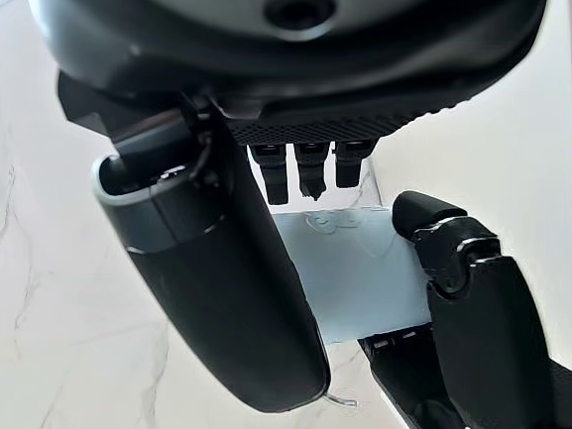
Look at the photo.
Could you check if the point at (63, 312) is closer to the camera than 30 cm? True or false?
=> false
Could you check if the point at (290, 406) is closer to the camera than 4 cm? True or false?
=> false
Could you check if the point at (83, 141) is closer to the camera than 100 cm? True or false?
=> true
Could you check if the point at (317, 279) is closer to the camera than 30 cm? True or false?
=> true
